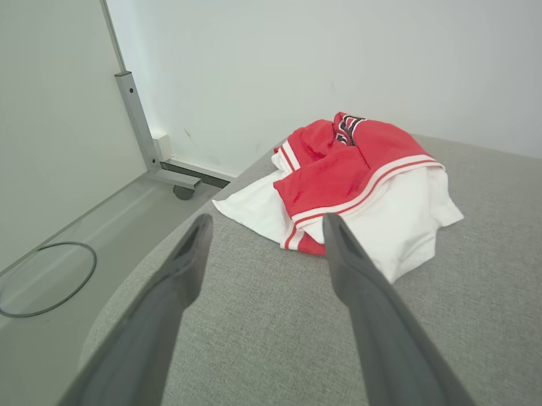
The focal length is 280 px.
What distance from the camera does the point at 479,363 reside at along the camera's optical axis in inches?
6.46

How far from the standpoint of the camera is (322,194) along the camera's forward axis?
263 mm

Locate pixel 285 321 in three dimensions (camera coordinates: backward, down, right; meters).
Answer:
(-0.197, 0.087, 0.011)

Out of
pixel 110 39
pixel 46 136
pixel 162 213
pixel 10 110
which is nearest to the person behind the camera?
pixel 10 110

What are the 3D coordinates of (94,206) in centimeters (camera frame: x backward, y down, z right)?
(-73.7, 0.8, -49.0)

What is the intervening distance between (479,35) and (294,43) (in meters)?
0.336

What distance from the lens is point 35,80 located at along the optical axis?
1.816 feet

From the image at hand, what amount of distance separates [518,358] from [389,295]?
174 mm

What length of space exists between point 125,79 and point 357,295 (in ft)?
2.799

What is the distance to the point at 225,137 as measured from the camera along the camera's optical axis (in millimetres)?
816

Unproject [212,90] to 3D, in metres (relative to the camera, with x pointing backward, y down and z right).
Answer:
(-0.755, -0.308, -0.159)

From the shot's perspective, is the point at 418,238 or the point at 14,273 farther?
the point at 14,273

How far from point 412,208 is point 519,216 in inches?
5.17

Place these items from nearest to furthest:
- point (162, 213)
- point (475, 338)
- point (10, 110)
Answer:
1. point (475, 338)
2. point (10, 110)
3. point (162, 213)

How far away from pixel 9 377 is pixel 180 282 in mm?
664

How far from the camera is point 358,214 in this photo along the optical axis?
9.00 inches

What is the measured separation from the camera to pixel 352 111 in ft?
2.023

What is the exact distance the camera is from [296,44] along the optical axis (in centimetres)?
60.3

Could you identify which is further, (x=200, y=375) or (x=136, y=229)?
(x=136, y=229)

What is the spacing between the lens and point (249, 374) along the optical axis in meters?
0.174

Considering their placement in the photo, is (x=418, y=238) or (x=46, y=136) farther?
(x=46, y=136)

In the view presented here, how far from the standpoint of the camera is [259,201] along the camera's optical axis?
299mm

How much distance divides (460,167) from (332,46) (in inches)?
14.93
